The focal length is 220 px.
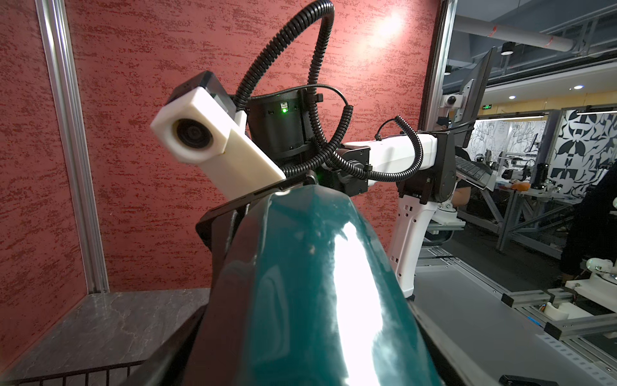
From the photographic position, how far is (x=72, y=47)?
52.5 centimetres

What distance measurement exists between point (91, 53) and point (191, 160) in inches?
26.82

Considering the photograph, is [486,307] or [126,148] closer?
[126,148]

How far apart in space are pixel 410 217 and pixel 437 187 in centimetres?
7.2

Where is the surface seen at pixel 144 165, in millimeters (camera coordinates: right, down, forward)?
(-458, -70, 613)

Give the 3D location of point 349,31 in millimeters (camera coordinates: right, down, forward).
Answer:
(127, -440, 636)

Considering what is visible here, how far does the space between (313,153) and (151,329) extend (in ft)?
1.871

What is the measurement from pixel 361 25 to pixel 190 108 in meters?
0.707

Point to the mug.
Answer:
[300,284]

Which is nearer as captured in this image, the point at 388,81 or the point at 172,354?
the point at 172,354

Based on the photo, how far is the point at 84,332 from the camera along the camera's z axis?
0.489 m

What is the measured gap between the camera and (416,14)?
656 millimetres

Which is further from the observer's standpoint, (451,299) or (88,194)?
(451,299)

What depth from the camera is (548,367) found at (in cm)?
48.6

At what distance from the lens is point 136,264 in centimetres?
66.8

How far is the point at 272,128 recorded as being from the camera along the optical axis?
213mm

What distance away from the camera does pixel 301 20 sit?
0.510 ft

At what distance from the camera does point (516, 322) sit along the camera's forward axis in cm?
60.8
